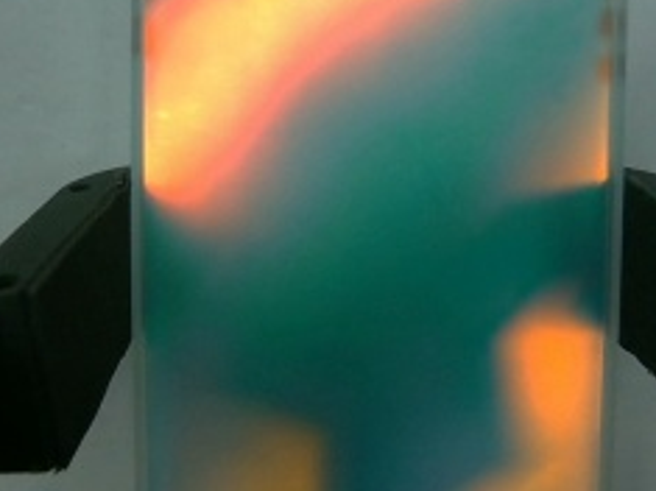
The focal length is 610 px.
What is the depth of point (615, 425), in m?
0.09
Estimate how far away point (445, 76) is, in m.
0.08
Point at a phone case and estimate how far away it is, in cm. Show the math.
Location: (378, 71)
Endpoints: (138, 159), (615, 159)
Size in pixels = 615 - 138 = 477 px
Actual size ≈ 6.3 cm
Depth = focal length × actual size / size in pixels = 610 × 6.3 / 477 = 8.1 cm
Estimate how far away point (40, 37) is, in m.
0.11
